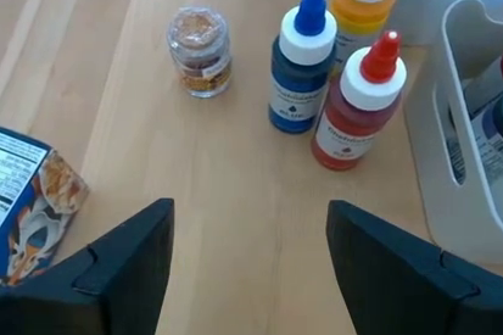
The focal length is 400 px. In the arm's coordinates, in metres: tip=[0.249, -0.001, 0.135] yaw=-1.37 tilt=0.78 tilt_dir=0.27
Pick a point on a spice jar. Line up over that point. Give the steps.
Spice jar: at (200, 46)
Where the gripper would land: (247, 277)
Offset right in the image ≈ -0.023 m
Offset up in the image ≈ 0.130 m
Image right, in the arm's axes = (cos(yaw), sin(yaw)) = (cos(-1.37), sin(-1.37)) = (0.199, -0.980)
Image up, in the arm's axes = (-sin(yaw), cos(yaw)) = (0.980, 0.199)
Move = offset right * image right + offset up * image up = -0.023 * (0.199, -0.980) + 0.130 * (0.980, 0.199) = (0.123, 0.048) m
New position = tip + move = (0.249, -0.001) + (0.123, 0.048) = (0.372, 0.047) m
Distance to move = sqrt(0.123^2 + 0.048^2) = 0.132 m
Already lined up (within 0.02 m)? 0.132 >= 0.02, so no
